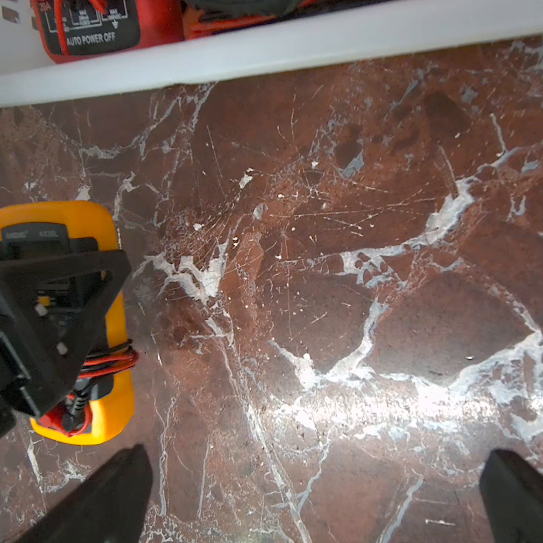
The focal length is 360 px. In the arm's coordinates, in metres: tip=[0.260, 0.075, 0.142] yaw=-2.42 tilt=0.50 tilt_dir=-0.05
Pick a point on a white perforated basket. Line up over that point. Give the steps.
White perforated basket: at (367, 39)
Spot straight below the gripper: (397, 319)
Gap right in the picture ≈ 0.004 m
Gap up in the picture ≈ 0.109 m
Picture right, in the arm's axes = (cos(yaw), sin(yaw)) = (cos(-2.42), sin(-2.42)) = (-0.751, -0.661)
Picture up, in the arm's axes = (-sin(yaw), cos(yaw)) = (0.661, -0.751)
Move = gap right · picture right + gap up · picture up = 0.004 · (-0.751, -0.661) + 0.109 · (0.661, -0.751) = (0.069, -0.085) m
New position = tip + move = (0.260, 0.075) + (0.069, -0.085) = (0.329, -0.010) m
Length of the move = √(0.069² + (-0.085)²) = 0.109 m
Lined up already (within 0.02 m)? 0.109 ≥ 0.02, so no
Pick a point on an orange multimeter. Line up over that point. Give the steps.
Orange multimeter: at (55, 220)
Spot straight below the gripper: (397, 319)
Gap right in the picture ≈ -0.181 m
Gap up in the picture ≈ 0.054 m
Picture right, in the arm's axes = (cos(yaw), sin(yaw)) = (cos(-2.42), sin(-2.42)) = (-0.751, -0.661)
Picture up, in the arm's axes = (-sin(yaw), cos(yaw)) = (0.661, -0.751)
Move = gap right · picture right + gap up · picture up = -0.181 · (-0.751, -0.661) + 0.054 · (0.661, -0.751) = (0.172, 0.079) m
New position = tip + move = (0.260, 0.075) + (0.172, 0.079) = (0.432, 0.154) m
Length of the move = √(0.172² + 0.079²) = 0.189 m
Lined up already (within 0.02 m)? 0.189 ≥ 0.02, so no
